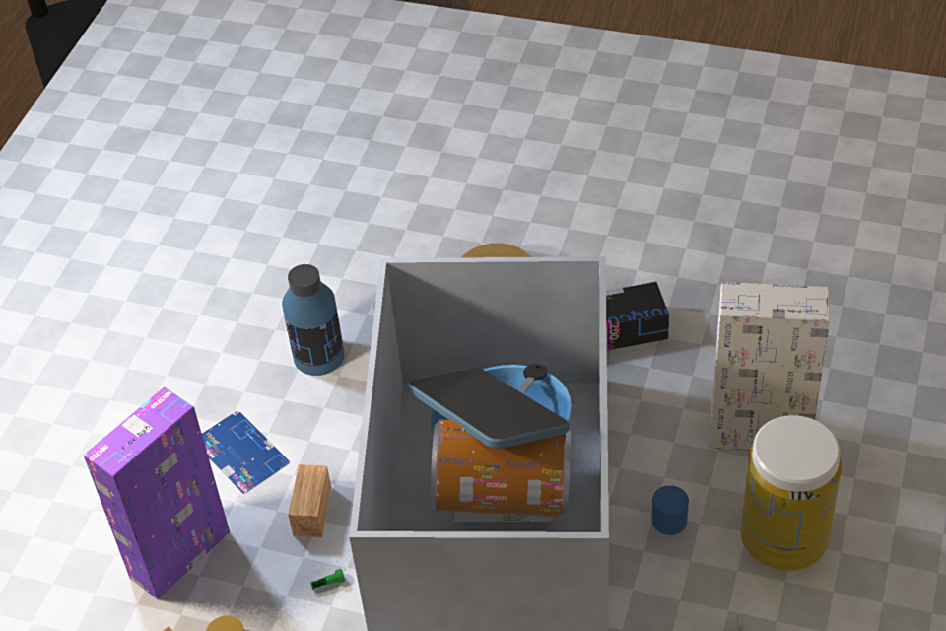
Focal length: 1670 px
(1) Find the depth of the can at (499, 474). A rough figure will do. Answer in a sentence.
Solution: The can at (499, 474) is at a depth of 1.3 m.
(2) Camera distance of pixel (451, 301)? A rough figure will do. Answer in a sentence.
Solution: The estimated depth of pixel (451, 301) from the camera is 1.5 m.
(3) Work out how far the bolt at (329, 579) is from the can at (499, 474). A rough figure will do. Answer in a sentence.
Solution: The 3D distance between the bolt at (329, 579) and the can at (499, 474) comes to 0.2 m.
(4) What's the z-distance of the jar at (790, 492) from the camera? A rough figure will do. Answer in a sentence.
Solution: The photo places the jar at (790, 492) at a depth of 1.4 m.
